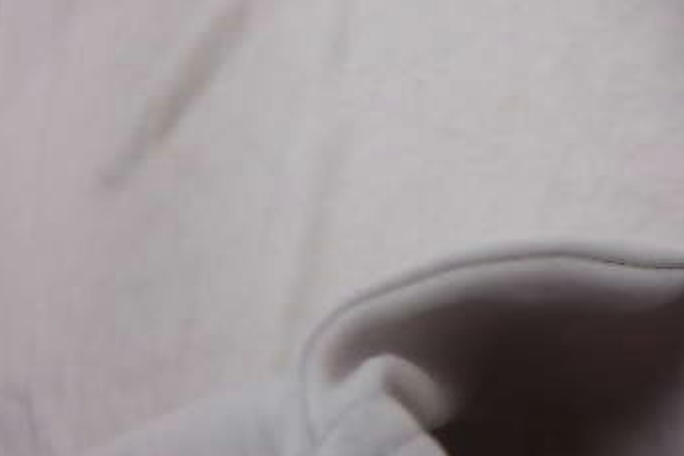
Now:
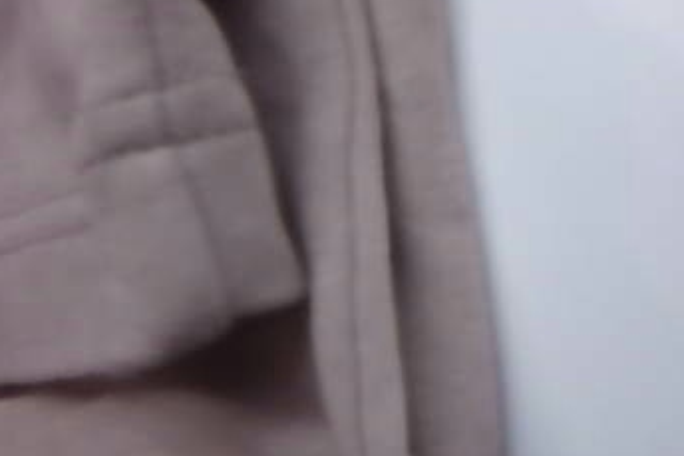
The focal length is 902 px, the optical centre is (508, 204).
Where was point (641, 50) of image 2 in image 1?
out of view
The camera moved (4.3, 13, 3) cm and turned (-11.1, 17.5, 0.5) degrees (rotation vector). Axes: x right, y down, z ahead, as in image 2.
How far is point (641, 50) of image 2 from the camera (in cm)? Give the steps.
Match in image 1: out of view, so can't triangulate
Depth ≈ 10.3 cm
